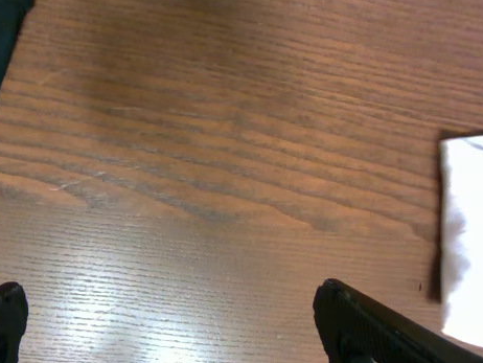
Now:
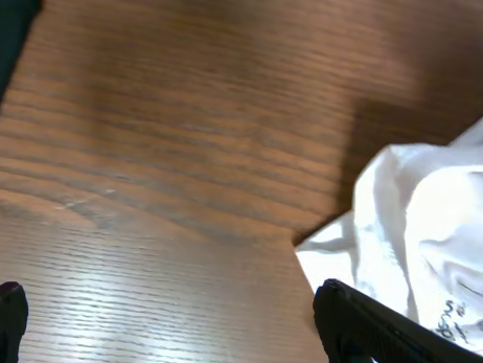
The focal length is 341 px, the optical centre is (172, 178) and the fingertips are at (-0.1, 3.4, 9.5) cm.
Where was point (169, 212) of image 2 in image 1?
[157, 192]
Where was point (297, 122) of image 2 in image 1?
[274, 106]
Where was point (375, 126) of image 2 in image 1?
[349, 107]
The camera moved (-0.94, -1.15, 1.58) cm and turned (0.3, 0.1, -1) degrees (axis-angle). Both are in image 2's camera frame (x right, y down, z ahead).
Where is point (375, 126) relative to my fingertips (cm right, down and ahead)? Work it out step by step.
In image 1: (349, 107)
Lens distortion: small
With the camera's turn undone = (349, 107) rotated by (-0.3, -0.1, 1) degrees = (349, 112)
Parallax in x = 349 - 375 = -26 px
Pixels from centre = 349 - 172 = 177 px
Depth = (focal length × move right - pixels from centre × move ahead) / parallax = (341 × (-0.94) - 177 × 1.58) / (-26) = (-320.54 - 279.66) / (-26) = -600.2 / (-26) = 23.1 cm
Right of the camera ≈ 14.0 cm
Down from the camera ≈ -3.6 cm
Offset = (right, down, depth) - fingertips = (14.0, -3.6, 23.1) - (-0.1, 3.4, 9.5) = (14.1, -7.0, 13.6) cm
Between the fingers? no
